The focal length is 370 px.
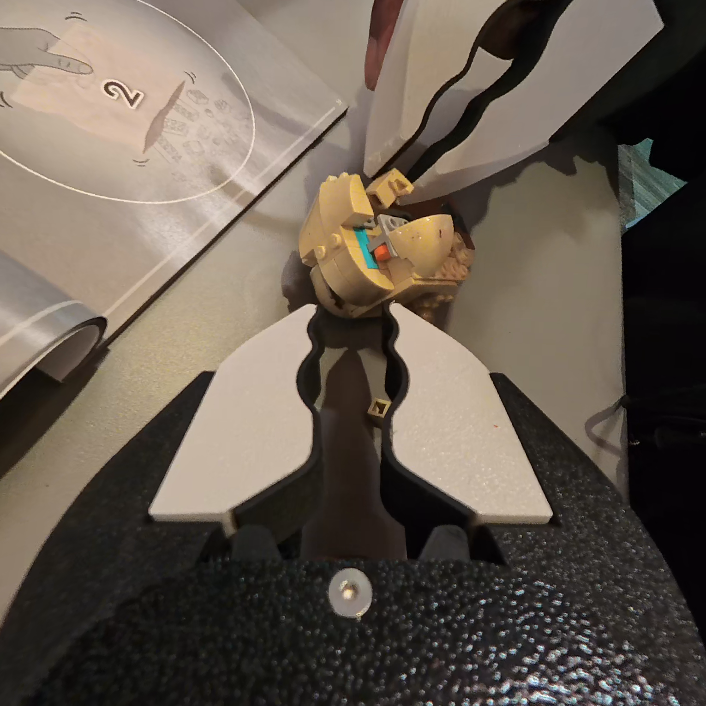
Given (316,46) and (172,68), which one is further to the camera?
(316,46)

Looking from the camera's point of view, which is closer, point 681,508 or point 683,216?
point 681,508

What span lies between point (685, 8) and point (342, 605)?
0.178 metres

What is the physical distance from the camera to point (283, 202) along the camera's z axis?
174 mm

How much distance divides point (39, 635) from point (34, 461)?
83mm

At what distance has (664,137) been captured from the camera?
0.315 m

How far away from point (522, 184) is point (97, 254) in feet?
0.888

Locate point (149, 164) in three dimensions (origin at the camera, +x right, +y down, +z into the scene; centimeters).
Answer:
(-8.2, -7.6, 14.7)

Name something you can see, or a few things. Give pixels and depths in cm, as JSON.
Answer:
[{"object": "grey counter", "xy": [209, 356], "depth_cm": 14.2}, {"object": "open grey instruction booklet", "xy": [113, 165], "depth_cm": 14.1}]

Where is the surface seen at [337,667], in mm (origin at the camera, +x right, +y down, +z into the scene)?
(-2, 36, 44)

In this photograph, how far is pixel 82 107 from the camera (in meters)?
0.141

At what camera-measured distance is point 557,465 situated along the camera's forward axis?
0.071 metres

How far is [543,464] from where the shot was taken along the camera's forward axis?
0.071 meters

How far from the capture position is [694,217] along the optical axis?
25.8cm

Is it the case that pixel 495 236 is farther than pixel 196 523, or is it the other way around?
pixel 495 236

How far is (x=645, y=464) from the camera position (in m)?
0.230

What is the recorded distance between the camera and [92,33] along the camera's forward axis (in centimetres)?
15.1

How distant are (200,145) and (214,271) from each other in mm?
58
